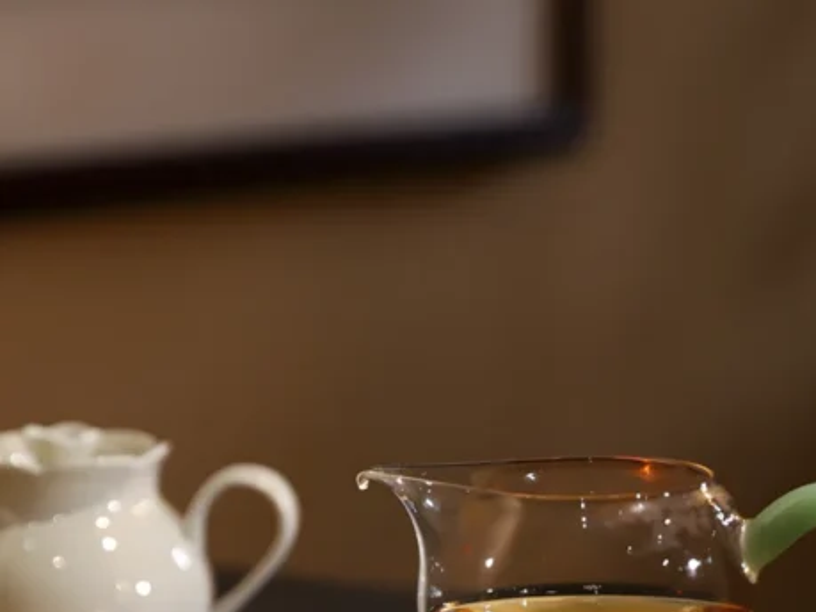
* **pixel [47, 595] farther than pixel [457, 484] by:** 5 inches
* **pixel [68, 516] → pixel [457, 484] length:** 7 inches
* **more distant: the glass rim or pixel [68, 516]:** pixel [68, 516]
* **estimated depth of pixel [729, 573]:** 24 inches
